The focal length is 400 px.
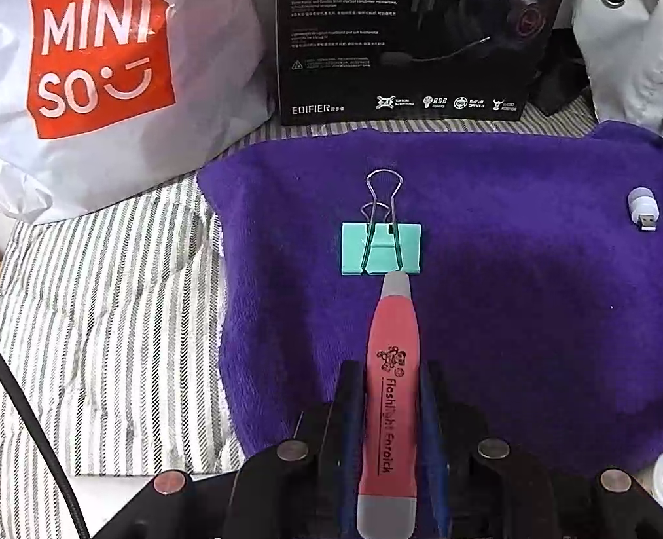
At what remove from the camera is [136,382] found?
0.595 ft

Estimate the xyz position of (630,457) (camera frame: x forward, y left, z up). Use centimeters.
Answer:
(14.3, -14.6, -9.6)

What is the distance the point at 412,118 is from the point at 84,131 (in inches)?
9.47

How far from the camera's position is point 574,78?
31.9cm

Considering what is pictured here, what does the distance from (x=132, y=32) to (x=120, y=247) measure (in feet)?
0.44

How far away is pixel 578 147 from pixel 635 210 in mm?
64

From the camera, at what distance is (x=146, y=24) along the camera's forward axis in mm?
143

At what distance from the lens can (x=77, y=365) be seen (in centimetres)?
18.7

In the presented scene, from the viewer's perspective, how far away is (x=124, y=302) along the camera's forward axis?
0.21 metres

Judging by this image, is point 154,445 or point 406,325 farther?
point 154,445

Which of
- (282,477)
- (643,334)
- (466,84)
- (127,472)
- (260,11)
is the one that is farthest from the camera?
(466,84)

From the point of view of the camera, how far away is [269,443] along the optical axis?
0.431 feet

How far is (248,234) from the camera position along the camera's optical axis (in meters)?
0.19

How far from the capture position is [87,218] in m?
0.25

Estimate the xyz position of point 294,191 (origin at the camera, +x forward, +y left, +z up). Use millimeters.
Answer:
(223, 21, 43)

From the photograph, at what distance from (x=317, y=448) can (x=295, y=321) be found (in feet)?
0.37

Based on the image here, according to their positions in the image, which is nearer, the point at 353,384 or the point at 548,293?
the point at 353,384

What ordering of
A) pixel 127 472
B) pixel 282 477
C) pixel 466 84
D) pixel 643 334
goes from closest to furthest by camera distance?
pixel 282 477
pixel 127 472
pixel 643 334
pixel 466 84

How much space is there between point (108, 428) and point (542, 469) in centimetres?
18.9

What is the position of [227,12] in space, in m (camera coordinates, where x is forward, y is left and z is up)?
(0.186, 0.063, 0.141)

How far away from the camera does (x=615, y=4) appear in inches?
8.66

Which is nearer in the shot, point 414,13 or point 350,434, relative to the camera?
point 350,434

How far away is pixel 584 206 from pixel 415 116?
0.15 metres
